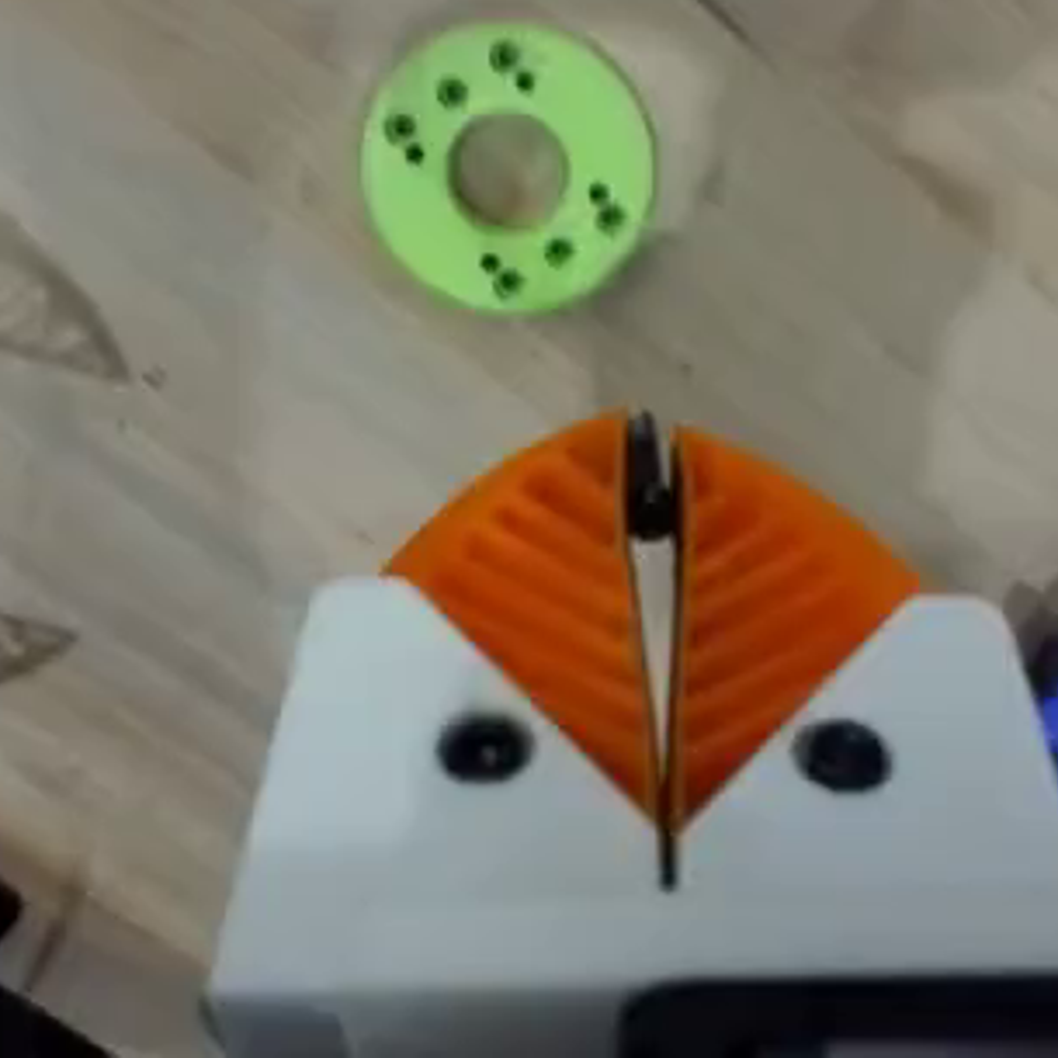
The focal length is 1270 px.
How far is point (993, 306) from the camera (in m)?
0.419
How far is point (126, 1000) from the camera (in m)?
0.488
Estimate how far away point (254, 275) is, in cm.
41.1
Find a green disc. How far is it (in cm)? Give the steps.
Pixel: (494, 71)
Opposite edges: (362, 169), (653, 169)
Apparent size = 653 − 362 = 291 px
Real size ≈ 8.8 cm
Depth = focal length × real size / apparent size = 1270 × 8.8 / 291 = 38.4 cm
